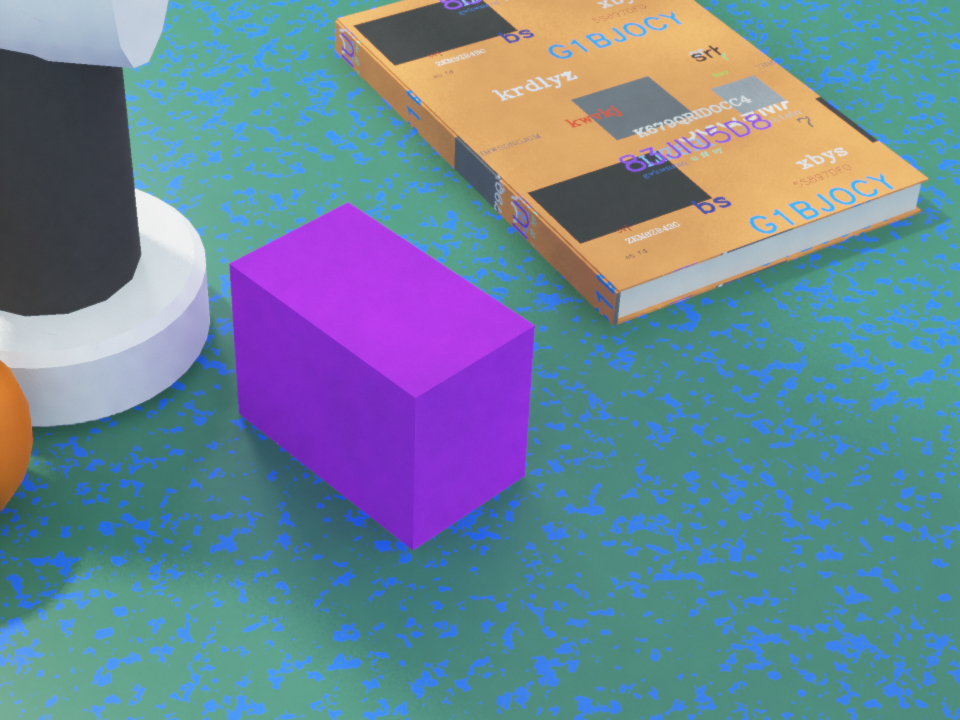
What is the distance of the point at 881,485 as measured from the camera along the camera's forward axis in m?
0.675

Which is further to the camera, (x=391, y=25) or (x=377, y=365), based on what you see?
(x=391, y=25)

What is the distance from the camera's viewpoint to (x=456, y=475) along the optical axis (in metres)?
0.639

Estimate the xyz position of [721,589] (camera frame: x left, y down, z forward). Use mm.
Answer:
(-80, 76, 634)

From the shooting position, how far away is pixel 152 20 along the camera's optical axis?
63.0 cm

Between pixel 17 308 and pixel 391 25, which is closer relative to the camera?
pixel 17 308

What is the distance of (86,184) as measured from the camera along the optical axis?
64.9cm

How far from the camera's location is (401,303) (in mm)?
634

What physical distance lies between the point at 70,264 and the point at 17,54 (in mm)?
86

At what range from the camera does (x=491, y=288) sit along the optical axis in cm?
75.3

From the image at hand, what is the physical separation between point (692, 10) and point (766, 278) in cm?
18.2

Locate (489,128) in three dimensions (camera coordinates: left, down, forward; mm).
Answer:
(-4, -98, 808)

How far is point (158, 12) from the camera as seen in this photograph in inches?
25.07

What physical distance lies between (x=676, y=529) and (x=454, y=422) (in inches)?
3.57

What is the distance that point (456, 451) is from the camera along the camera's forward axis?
2.071 feet

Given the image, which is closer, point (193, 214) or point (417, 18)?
point (193, 214)

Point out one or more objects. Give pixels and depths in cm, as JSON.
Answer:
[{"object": "block", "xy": [382, 371], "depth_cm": 60.8}]

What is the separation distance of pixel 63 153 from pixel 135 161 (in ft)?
0.575
